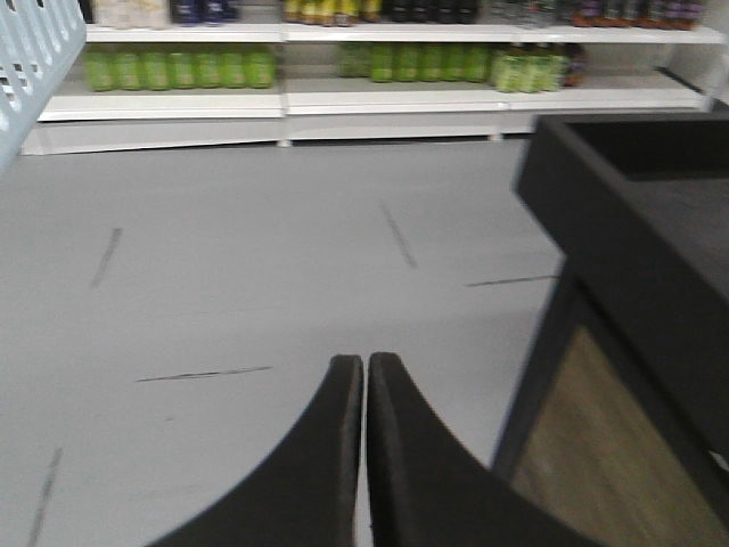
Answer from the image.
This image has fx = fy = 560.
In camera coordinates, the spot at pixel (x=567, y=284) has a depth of 70.9 centimetres.
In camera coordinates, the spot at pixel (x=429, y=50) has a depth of 242.7 centimetres.
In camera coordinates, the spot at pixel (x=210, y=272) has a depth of 162.0 centimetres.
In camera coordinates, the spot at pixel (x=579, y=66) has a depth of 248.1 centimetres.
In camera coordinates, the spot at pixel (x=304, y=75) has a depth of 251.5 centimetres.
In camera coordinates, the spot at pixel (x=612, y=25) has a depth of 235.3 centimetres.
